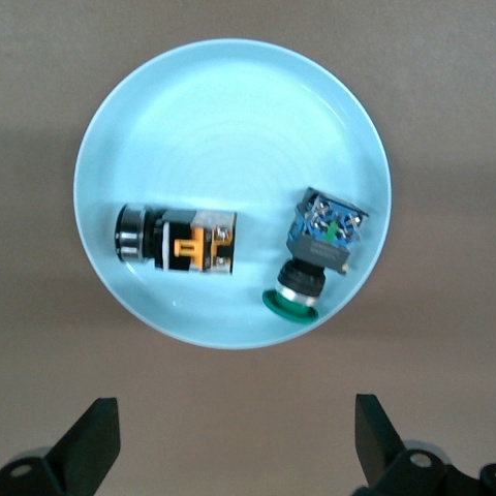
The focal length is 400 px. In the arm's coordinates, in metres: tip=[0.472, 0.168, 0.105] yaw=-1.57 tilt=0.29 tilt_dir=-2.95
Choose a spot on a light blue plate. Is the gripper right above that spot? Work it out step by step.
Light blue plate: pixel (223, 124)
Spot straight below the gripper: (238, 284)
Offset right in the picture ≈ -0.005 m
Offset up in the picture ≈ 0.102 m
Picture right, in the arm's axes = (cos(yaw), sin(yaw)) = (cos(-1.57), sin(-1.57)) = (0.001, -1.000)
Picture up, in the arm's axes = (-sin(yaw), cos(yaw)) = (1.000, 0.001)
Move = offset right · picture right + offset up · picture up = -0.005 · (0.001, -1.000) + 0.102 · (1.000, 0.001) = (0.102, 0.005) m
Goal = tip + move = (0.472, 0.168) + (0.102, 0.005) = (0.574, 0.173) m
Distance to move = √(0.102² + 0.005²) = 0.102 m
Lined up (within 0.02 m)? 0.102 ≥ 0.02, so no
